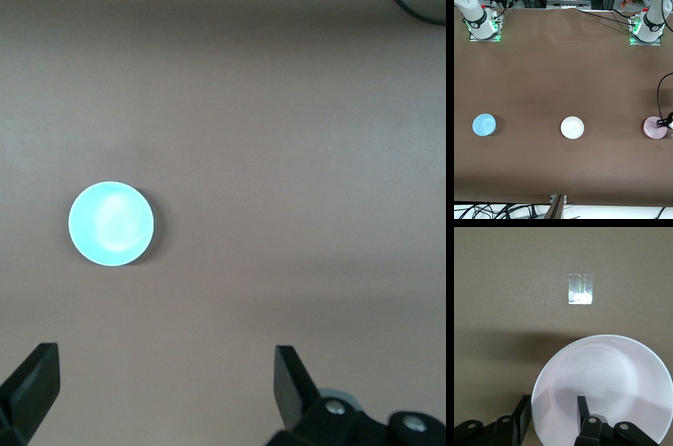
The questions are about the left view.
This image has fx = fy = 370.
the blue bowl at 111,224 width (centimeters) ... 12.2
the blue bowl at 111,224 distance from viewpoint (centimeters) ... 54.9
